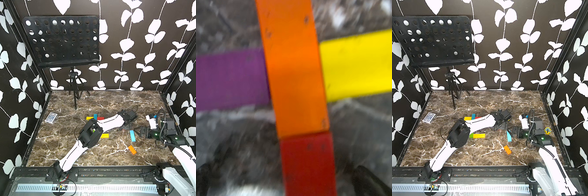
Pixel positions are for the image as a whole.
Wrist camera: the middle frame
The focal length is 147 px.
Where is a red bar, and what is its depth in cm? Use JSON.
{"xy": [308, 177], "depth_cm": 8.2}
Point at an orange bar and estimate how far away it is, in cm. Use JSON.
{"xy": [289, 53], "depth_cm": 7.8}
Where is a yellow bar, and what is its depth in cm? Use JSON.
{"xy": [378, 60], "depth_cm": 7.8}
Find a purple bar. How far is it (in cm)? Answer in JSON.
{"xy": [212, 80], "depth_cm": 8.0}
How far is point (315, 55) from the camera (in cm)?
7.8
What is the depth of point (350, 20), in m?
0.091
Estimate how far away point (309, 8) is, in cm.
7.7
